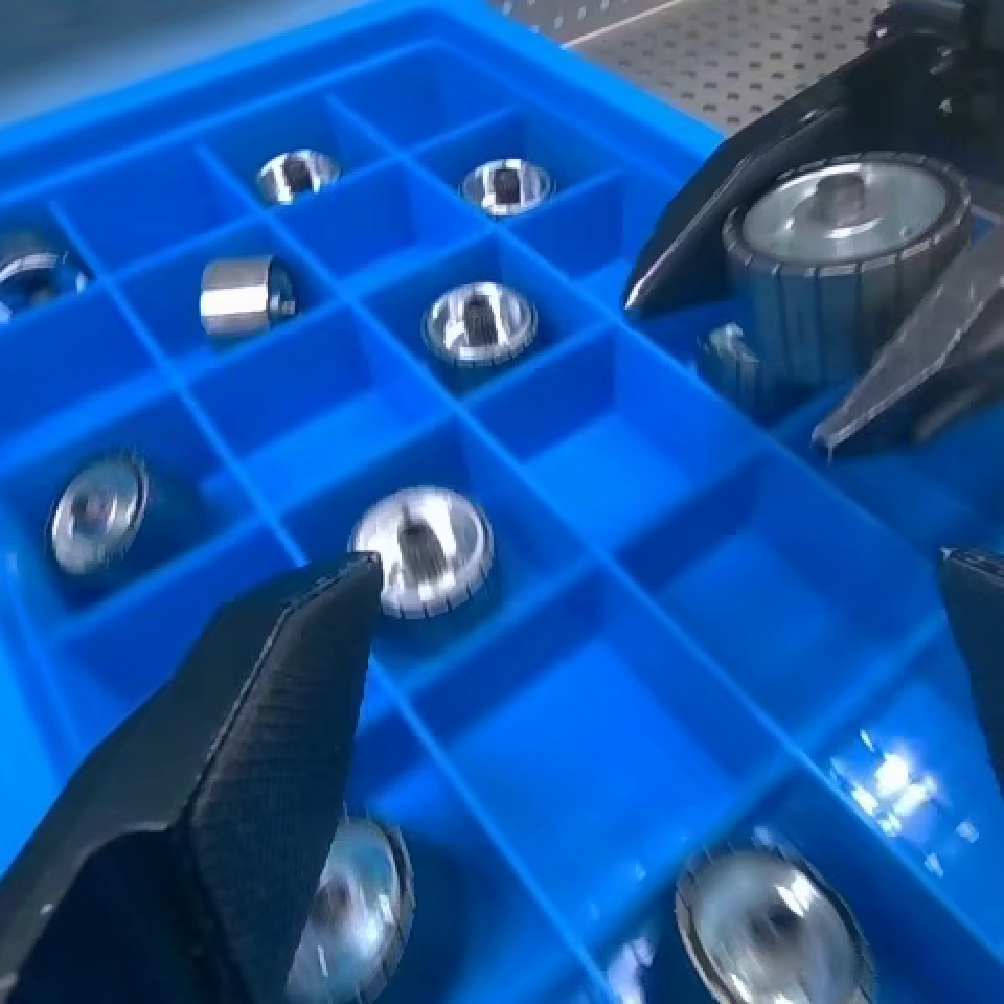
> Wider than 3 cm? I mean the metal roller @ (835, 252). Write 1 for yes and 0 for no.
1
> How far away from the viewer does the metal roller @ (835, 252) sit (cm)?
12.6
